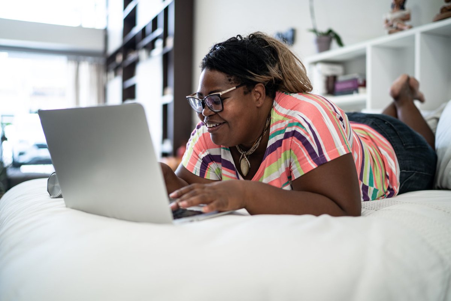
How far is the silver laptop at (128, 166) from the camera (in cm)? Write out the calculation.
Endpoints: (39, 111), (228, 212)
Physical size ≈ 40.0 cm
Size in the image = √((228 - 39)² + (212 - 111)²) = 214 px
Focal length ≈ 370 px
Distance from the camera = focal length · physical size / size in the image = 370 · 40.0 / 214 = 69.2 cm
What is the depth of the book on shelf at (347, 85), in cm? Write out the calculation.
Endpoints: (334, 86), (365, 82)
Physical size ≈ 20.5 cm
Size in the image = √((365 - 334)² + (86 - 82)²) = 31 px
Distance from the camera = focal length · physical size / size in the image = 370 · 20.5 / 31 = 244.7 cm
